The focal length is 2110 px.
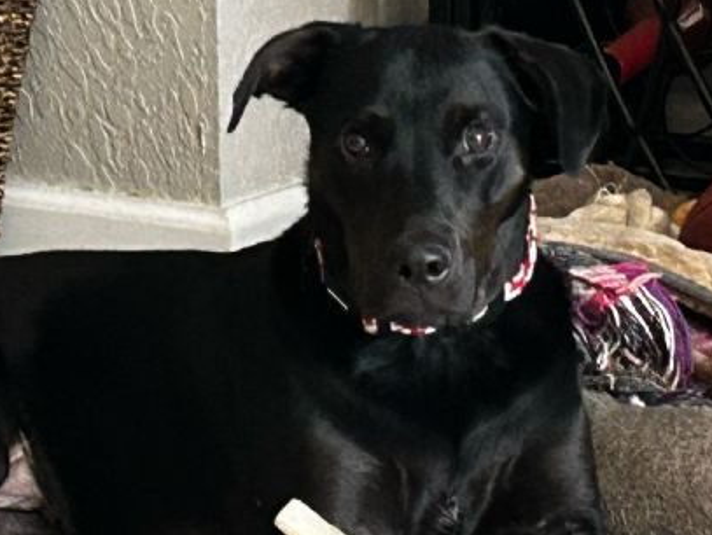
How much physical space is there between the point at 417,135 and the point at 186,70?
125 cm

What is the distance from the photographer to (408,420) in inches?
85.2

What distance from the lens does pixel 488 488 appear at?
2176 millimetres

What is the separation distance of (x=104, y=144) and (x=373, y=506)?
56.5 inches

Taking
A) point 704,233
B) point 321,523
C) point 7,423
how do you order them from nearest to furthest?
point 321,523
point 7,423
point 704,233

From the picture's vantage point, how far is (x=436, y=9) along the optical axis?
3610 millimetres

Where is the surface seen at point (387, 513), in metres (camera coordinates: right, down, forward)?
(0.03, 0.25, 2.14)

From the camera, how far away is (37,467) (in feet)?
7.93

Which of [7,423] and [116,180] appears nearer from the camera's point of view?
[7,423]

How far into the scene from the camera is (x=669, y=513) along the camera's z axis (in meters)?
2.27

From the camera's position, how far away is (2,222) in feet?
11.7

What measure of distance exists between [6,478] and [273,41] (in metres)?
0.60

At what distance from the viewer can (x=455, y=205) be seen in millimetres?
2069

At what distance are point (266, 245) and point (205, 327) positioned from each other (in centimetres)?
12

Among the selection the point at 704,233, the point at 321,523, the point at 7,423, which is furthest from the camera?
the point at 704,233

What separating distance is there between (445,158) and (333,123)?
0.13 meters

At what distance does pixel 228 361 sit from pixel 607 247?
849 mm

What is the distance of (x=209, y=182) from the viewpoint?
131 inches

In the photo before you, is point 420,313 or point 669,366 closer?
point 420,313

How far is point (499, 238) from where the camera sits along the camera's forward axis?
2157mm

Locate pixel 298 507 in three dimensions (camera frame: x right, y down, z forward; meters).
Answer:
(-0.06, 0.23, 2.03)

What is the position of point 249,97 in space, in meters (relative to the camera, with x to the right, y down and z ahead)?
(-0.11, -0.17, 2.14)

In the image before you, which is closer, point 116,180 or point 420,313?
point 420,313
